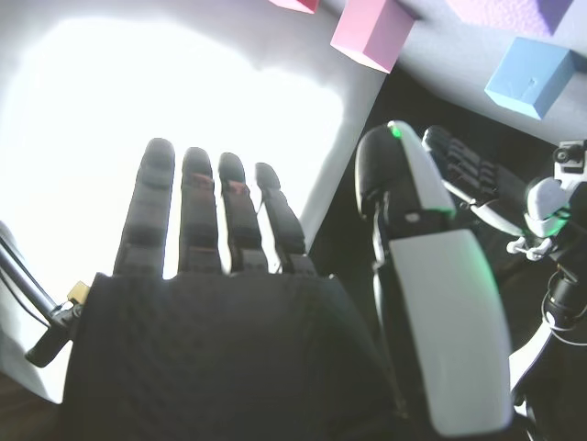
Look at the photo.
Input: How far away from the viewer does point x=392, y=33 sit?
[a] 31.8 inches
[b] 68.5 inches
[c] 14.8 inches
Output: c
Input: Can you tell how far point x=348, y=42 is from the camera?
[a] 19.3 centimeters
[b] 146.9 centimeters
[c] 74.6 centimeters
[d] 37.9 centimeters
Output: d
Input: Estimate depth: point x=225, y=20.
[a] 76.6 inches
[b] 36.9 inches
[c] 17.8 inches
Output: c
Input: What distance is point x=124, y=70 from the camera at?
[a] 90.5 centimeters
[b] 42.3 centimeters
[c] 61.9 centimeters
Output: b
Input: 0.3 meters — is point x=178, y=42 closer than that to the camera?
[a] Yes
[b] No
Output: b
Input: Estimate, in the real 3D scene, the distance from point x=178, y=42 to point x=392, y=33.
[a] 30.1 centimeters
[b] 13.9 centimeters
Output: a
